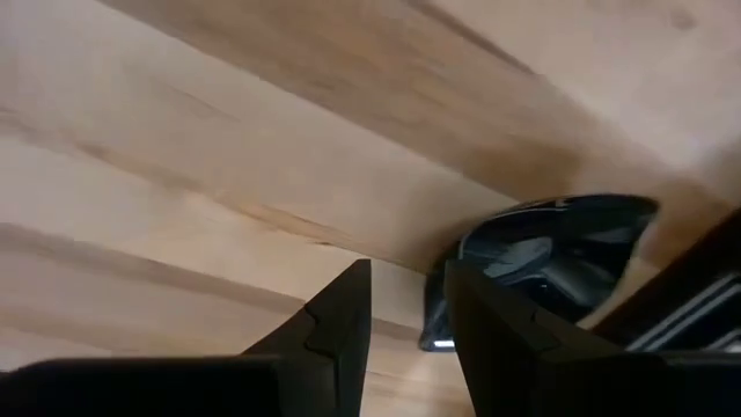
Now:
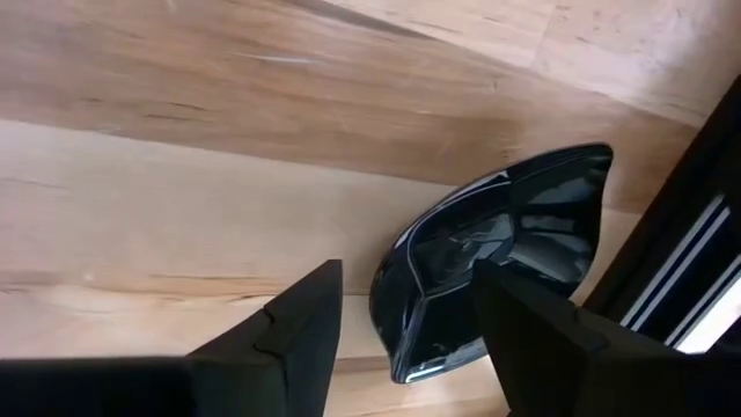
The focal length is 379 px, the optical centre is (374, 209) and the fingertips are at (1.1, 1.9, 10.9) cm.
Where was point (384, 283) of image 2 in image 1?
[440, 268]
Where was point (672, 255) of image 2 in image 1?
[678, 310]
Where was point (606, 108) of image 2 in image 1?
[659, 169]
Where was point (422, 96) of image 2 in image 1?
[518, 122]
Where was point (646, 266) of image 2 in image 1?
[655, 312]
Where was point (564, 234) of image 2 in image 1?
[597, 266]
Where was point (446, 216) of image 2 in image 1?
[504, 221]
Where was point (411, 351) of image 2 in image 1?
[437, 324]
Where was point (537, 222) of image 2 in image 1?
[577, 250]
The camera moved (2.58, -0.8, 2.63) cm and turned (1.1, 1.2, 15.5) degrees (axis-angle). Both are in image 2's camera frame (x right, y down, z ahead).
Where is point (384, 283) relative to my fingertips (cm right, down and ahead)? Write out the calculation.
In image 1: (440, 268)
Lens distortion: small
Corrected for the turn = (440, 268) rotated by (-1.1, -1.2, -15.5) degrees = (446, 256)
Shift in x = 446 - 384 = 62 px
Pixels from centre = 446 - 374 = 72 px
Depth = (focal length · move right - pixels from centre · move ahead) / shift = (379 · 2.58 - 72 · 2.63) / 62 = (977.82 - 189.36) / 62 = 788.46 / 62 = 12.7 cm
Right of the camera = (x - centre x) · depth / focal length = (384 - 374) · 12.7 / 379 = 0.3 cm
Down from the camera = (y - centre y) · depth / focal length = (283 - 209) · 12.7 / 379 = 2.5 cm
Offset = (right, down, depth) - fingertips = (0.3, 2.5, 12.7) - (1.1, 1.9, 10.9) = (-0.8, 0.6, 1.8) cm
If I closed now, would that point be between the fingertips? maybe
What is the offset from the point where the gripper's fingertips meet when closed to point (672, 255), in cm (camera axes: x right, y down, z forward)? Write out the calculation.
In image 1: (678, 310)
Lens distortion: small
Corrected for the turn = (678, 310) rotated by (-1.1, -1.2, -15.5) degrees = (683, 233)
Shift in y = 233 - 255 = -22 px
Pixels from centre = 233 - 209 = 24 px
Depth = (focal length · move down - pixels from centre · move ahead) / shift = (379 · (-0.8) - 24 · 2.63) / (-22) = (-303.2 - 63.12) / (-22) = -366.32 / (-22) = 16.7 cm
Right of the camera = (x - centre x) · depth / focal length = (672 - 374) · 16.7 / 379 = 13.1 cm
Down from the camera = (y - centre y) · depth / focal length = (255 - 209) · 16.7 / 379 = 2.0 cm
Offset = (right, down, depth) - fingertips = (13.1, 2.0, 16.7) - (1.1, 1.9, 10.9) = (12.0, 0.1, 5.8) cm
If I closed now, would that point be between the fingertips? no
